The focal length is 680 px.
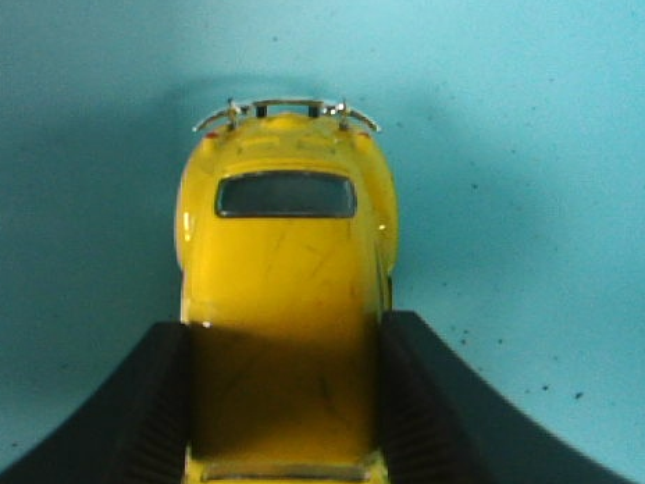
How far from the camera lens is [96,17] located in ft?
0.569

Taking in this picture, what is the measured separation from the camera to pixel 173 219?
17.1 cm

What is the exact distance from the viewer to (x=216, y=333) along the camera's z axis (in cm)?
11.0

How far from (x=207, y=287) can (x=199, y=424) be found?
0.070 feet

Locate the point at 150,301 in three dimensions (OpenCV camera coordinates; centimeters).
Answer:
(-4.3, 1.5, 17.0)

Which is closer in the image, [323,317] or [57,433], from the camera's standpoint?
[57,433]

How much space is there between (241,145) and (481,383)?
0.060m

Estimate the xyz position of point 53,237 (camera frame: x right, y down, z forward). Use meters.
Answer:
(-0.068, -0.001, 0.171)

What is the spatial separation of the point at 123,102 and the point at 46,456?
11.6cm

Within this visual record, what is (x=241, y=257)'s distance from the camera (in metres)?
0.111

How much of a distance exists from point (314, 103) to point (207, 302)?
0.242ft

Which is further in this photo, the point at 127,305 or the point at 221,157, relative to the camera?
the point at 127,305

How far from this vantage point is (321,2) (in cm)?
17.3

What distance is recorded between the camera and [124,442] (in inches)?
3.01

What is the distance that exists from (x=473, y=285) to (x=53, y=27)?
0.126 meters

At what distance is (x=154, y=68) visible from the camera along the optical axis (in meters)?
0.173

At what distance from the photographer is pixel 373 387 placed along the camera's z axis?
0.112 metres

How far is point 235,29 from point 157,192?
47 millimetres

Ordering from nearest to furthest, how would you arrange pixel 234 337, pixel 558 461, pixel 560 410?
1. pixel 558 461
2. pixel 234 337
3. pixel 560 410

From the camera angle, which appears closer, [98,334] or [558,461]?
[558,461]

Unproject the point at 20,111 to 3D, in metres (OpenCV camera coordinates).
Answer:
(-0.078, -0.033, 0.173)

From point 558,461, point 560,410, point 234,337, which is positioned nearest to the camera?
point 558,461

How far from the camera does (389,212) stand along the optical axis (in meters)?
0.145
